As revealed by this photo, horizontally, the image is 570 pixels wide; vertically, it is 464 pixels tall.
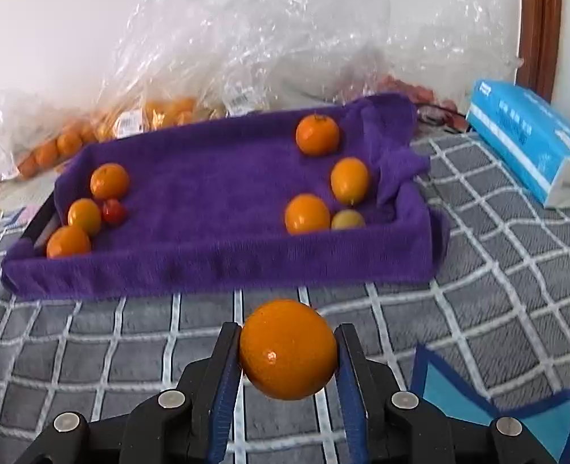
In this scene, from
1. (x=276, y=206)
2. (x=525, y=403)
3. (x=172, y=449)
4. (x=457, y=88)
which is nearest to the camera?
(x=172, y=449)

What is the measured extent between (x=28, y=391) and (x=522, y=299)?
12.94 inches

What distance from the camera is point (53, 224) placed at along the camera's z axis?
0.953 ft

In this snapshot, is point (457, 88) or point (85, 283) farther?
point (457, 88)

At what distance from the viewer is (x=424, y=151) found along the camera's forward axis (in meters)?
0.329

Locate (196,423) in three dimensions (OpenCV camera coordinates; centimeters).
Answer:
(-2.0, 4.2, 6.8)

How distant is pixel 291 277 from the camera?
0.714 ft

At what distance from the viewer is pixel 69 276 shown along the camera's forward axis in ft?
0.720

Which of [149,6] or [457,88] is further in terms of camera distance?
[457,88]

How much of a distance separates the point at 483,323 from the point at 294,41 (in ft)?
1.094

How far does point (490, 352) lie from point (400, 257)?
8.0cm

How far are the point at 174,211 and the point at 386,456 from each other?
0.274 metres

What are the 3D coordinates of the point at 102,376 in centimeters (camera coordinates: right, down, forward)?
(-11.3, 8.8, 18.2)

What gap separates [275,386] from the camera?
98 millimetres

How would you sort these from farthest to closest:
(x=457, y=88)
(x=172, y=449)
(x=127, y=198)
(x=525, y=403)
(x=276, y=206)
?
(x=457, y=88), (x=127, y=198), (x=276, y=206), (x=525, y=403), (x=172, y=449)

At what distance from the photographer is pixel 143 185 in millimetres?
340

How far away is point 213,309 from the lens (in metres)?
0.219

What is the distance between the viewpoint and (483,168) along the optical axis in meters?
0.287

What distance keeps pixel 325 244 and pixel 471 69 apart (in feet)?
1.267

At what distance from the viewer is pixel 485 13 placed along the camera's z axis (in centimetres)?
34.8

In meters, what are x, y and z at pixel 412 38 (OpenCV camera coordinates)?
(0.178, -0.273, 0.417)

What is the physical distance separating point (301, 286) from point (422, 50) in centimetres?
38.0

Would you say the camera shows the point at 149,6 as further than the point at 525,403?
Yes
